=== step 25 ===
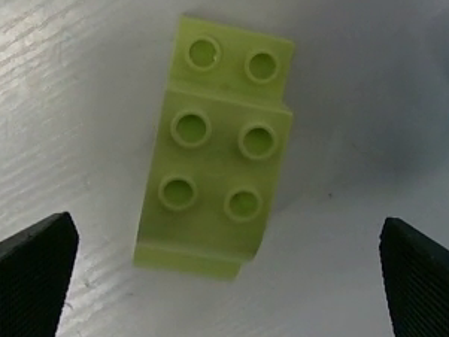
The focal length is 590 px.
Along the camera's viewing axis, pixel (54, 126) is 172 millimetres out.
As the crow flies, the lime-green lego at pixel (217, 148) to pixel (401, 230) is 47 millimetres.
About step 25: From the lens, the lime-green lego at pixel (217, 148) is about 137 millimetres away.
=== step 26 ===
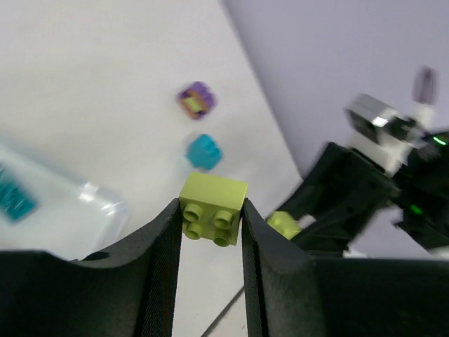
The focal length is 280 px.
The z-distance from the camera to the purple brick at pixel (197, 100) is 548 millimetres.
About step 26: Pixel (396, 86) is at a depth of 618 millimetres.
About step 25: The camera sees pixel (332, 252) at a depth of 189 millimetres.
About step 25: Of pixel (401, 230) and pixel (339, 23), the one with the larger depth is pixel (339, 23).
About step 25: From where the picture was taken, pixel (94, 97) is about 171 millimetres away.
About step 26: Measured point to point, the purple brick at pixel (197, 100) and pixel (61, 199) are 305 millimetres apart.
